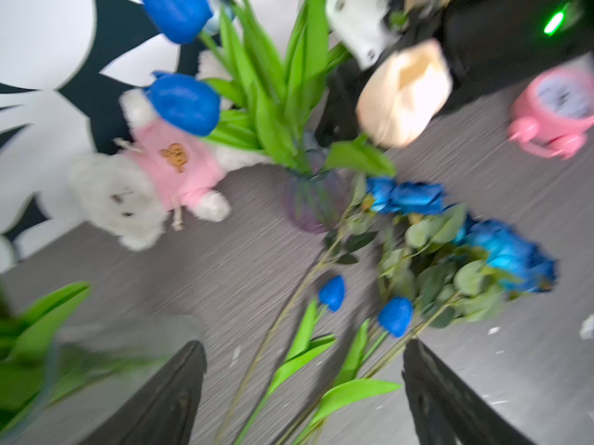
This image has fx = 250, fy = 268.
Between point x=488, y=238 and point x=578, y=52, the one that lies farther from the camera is point x=488, y=238.
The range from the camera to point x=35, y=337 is 0.14 m.
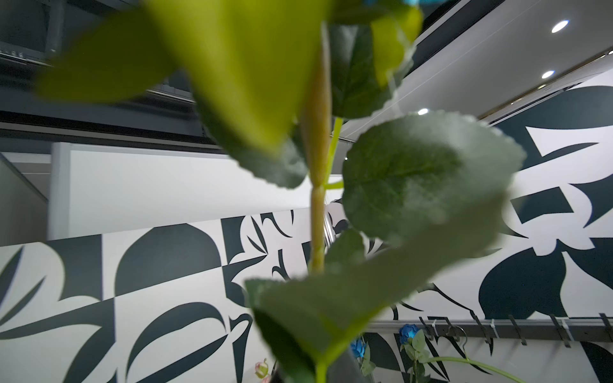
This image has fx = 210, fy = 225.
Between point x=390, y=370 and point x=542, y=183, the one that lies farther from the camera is point x=390, y=370.
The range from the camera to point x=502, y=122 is 0.57 m.
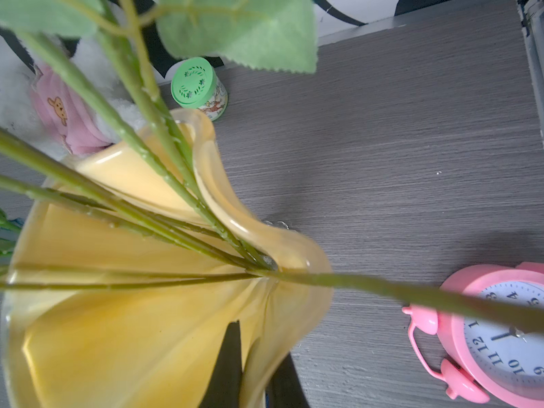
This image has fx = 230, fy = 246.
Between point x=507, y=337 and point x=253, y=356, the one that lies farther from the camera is point x=507, y=337.
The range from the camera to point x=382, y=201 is 0.27 m.
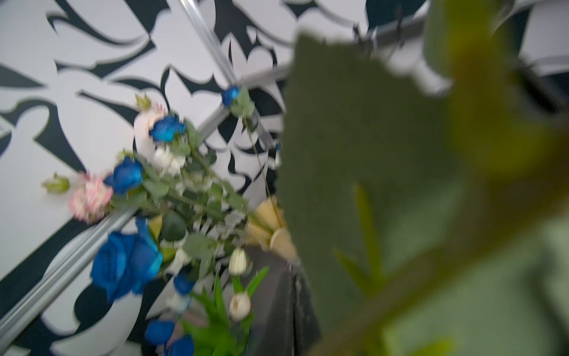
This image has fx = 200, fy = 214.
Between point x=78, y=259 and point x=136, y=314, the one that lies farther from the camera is point x=136, y=314.
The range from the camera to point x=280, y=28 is 0.54 m.
